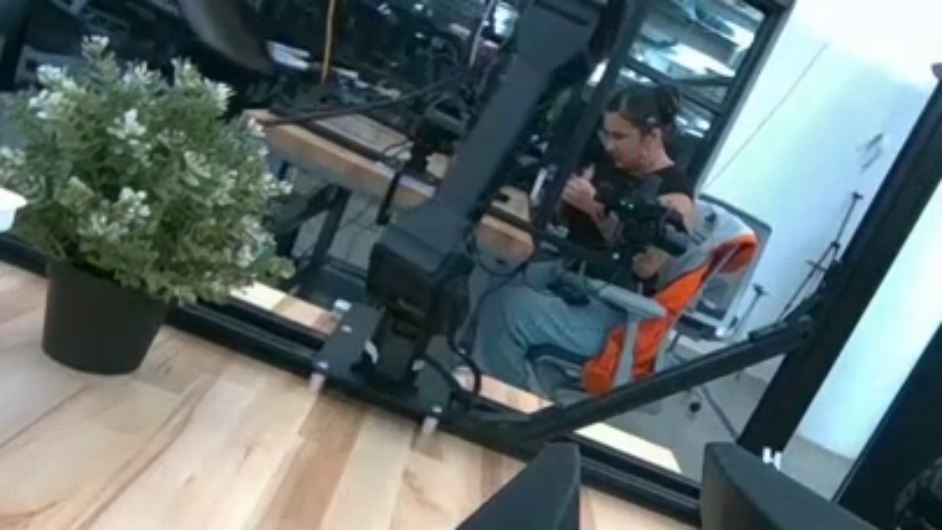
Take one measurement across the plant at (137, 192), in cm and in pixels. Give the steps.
Physical span ≈ 13.6 cm
Opposite edges: (61, 259), (222, 119)
Span in the image = sqrt((222 - 61)^2 + (259 - 119)^2) = 213 px
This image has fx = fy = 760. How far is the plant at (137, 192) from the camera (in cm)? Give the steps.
Depth = focal length * physical span / span in the image = 760 * 13.6 / 213 = 48.5 cm
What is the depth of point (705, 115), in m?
3.450
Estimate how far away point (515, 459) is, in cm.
71.0
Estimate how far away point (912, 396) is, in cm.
255.0
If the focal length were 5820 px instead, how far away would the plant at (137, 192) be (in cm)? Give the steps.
Depth = focal length * physical span / span in the image = 5820 * 13.6 / 213 = 371.6 cm
